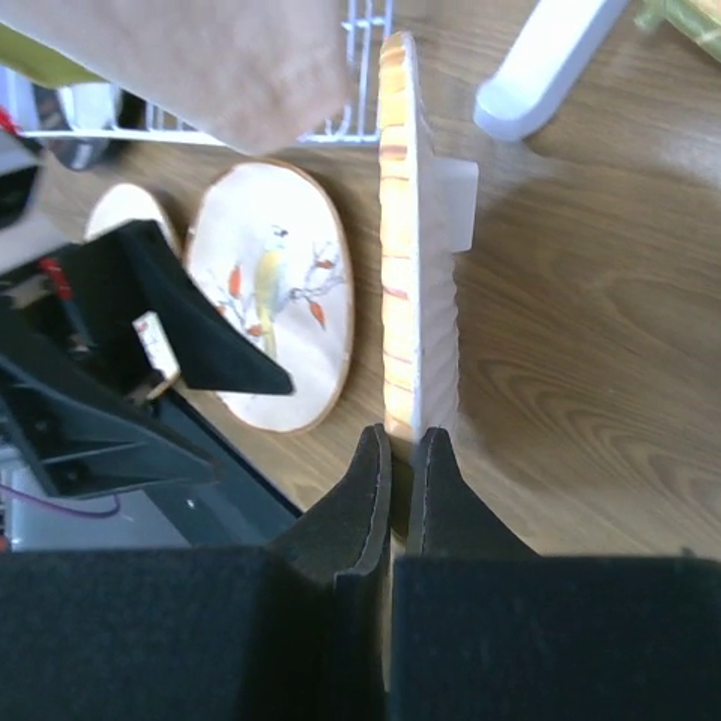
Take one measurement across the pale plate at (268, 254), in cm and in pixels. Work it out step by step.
Physical size ≈ 19.1 cm
Edges: (243, 163), (309, 426)
Size in pixels = sqrt((309 - 243)^2 + (426 - 163)^2) = 271 px
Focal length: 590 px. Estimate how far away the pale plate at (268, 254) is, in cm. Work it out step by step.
Depth = focal length * physical size / size in pixels = 590 * 19.1 / 271 = 41.6 cm
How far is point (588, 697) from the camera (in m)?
0.029
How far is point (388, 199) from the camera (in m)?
0.129
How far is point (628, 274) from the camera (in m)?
0.282
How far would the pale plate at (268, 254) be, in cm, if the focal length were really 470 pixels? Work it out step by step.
Depth = focal length * physical size / size in pixels = 470 * 19.1 / 271 = 33.1 cm
